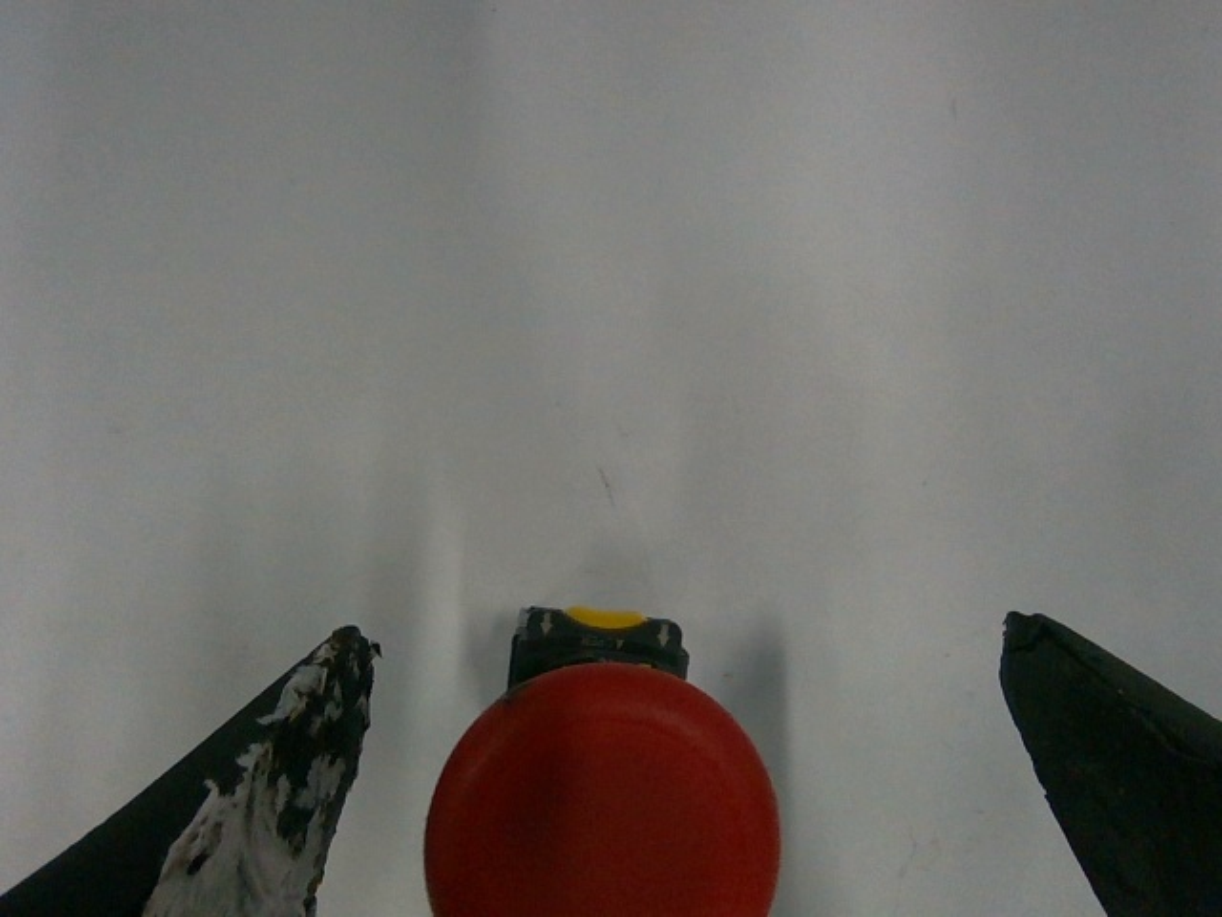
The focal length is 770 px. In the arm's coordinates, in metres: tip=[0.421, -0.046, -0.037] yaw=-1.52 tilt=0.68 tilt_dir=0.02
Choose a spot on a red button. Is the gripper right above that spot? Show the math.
Red button: pixel (602, 793)
Going straight down, the gripper lands at: (676, 634)
Gap right in the image ≈ -0.012 m
Gap up in the image ≈ -0.014 m
Image right, in the arm's axes = (cos(yaw), sin(yaw)) = (cos(-1.52), sin(-1.52)) = (0.051, -0.999)
Image up, in the arm's axes = (-sin(yaw), cos(yaw)) = (0.999, 0.051)
Move = gap right × image right + gap up × image up = -0.012 × (0.051, -0.999) + (-0.014) × (0.999, 0.051) = (-0.015, 0.011) m
Goal = tip + move = (0.421, -0.046) + (-0.015, 0.011) = (0.406, -0.035) m
Length of the move = √((-0.015)² + 0.011²) = 0.019 m
Lined up (within 0.02 m)? 0.019 < 0.02, so yes
